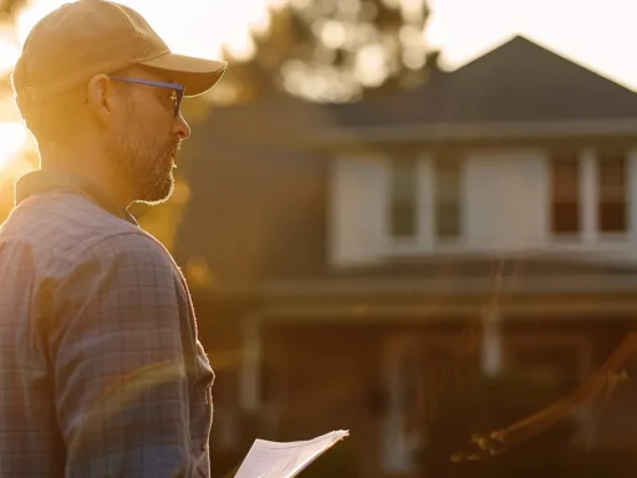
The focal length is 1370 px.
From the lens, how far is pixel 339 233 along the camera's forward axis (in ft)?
61.1

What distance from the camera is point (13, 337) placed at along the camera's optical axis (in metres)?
1.80

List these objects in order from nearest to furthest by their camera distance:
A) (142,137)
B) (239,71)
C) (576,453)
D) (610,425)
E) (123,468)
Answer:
(123,468), (142,137), (576,453), (610,425), (239,71)

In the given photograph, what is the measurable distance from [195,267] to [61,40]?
13135 mm

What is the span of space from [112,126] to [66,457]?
1.60 feet

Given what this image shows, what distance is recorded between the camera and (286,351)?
18.9 meters

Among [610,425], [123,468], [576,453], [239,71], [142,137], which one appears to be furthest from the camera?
[239,71]

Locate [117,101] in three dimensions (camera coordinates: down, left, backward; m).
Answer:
(-0.20, 0.29, -1.99)

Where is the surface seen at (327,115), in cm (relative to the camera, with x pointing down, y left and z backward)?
(-182, -14, -2018)

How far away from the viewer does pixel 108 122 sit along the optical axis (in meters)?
1.98

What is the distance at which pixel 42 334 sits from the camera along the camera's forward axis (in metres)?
1.78

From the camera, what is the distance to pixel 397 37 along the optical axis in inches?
1495

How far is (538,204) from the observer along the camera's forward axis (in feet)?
59.3

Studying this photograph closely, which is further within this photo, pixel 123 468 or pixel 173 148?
pixel 173 148

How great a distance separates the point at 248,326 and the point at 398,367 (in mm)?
2163

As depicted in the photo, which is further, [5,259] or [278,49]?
[278,49]

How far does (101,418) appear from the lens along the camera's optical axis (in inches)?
66.9

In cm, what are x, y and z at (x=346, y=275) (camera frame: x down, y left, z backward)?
(49, -37, -1826)

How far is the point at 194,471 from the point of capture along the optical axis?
1.83m

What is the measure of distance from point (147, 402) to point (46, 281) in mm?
210

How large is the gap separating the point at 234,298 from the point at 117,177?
16047mm

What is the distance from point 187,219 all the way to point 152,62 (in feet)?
59.7
